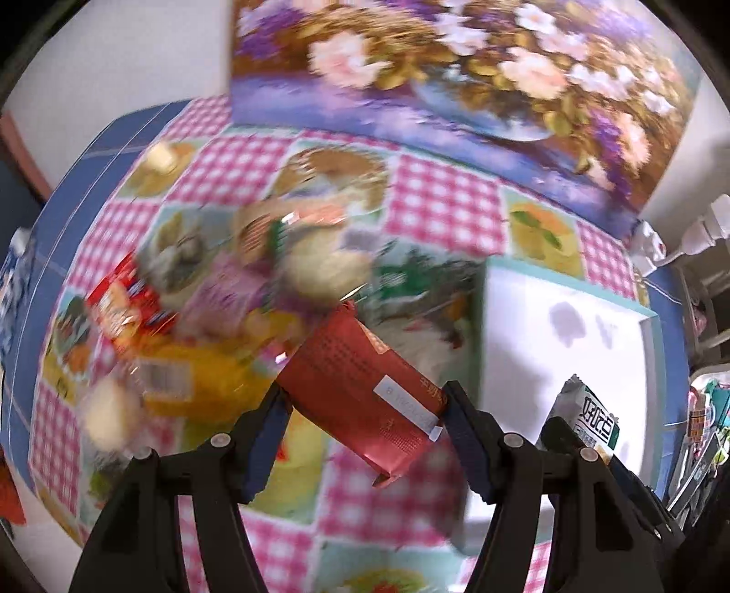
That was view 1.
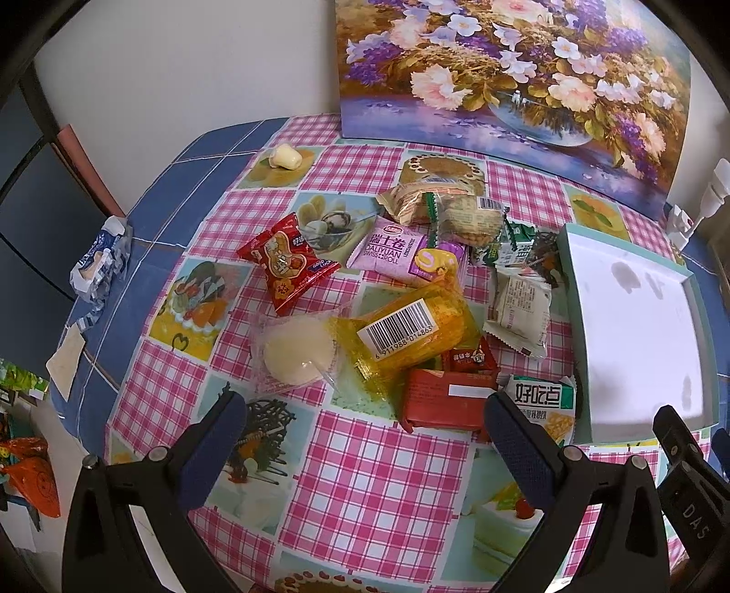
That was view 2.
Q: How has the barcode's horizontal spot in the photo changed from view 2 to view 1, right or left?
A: left
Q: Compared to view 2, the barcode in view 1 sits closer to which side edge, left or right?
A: left
